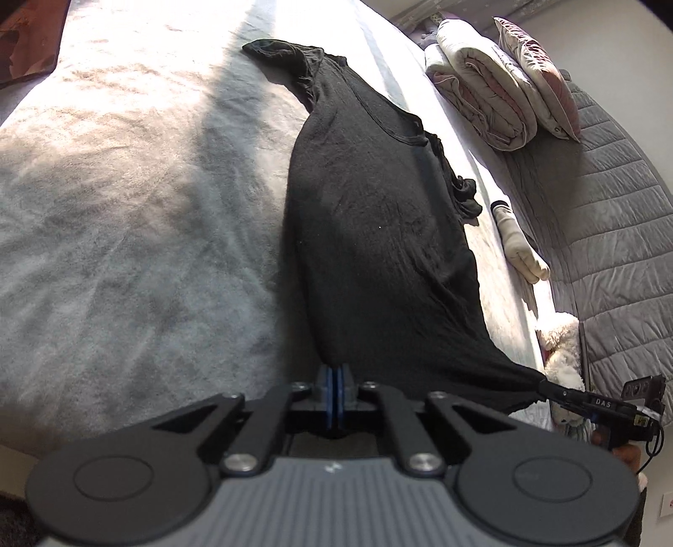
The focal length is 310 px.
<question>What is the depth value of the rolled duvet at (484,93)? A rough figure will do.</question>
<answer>90 cm.</answer>
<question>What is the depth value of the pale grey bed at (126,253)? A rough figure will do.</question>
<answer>17 cm.</answer>
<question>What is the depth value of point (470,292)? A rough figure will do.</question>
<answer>41 cm.</answer>
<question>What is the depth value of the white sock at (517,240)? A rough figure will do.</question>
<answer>63 cm.</answer>
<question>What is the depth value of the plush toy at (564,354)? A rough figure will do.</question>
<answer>63 cm.</answer>
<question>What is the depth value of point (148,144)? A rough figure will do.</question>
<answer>19 cm.</answer>
